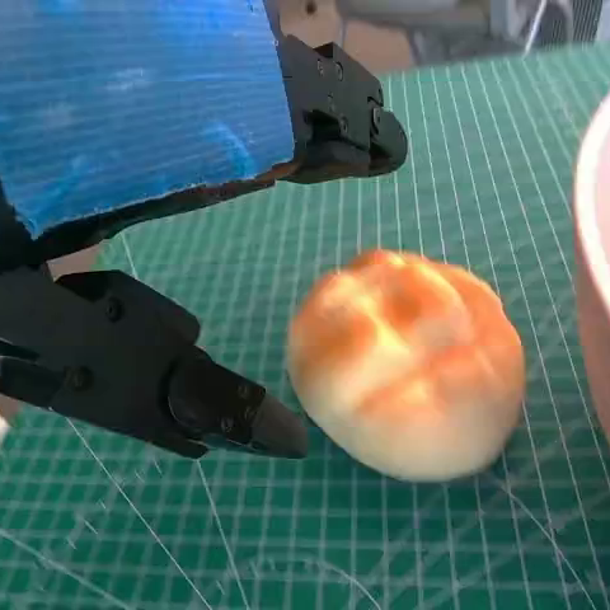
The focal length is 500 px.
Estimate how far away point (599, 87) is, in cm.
29.0
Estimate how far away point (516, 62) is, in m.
0.33
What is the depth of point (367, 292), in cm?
16.1
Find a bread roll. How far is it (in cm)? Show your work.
Pixel: (407, 361)
Edge pixels: (301, 305), (516, 422)
Span in the image = √((516 - 301)² + (422 - 305)²) = 245 px
Actual span ≈ 7.6 cm
Distance from the camera = focal length · actual span / span in the image = 500 · 7.6 / 245 = 15.5 cm
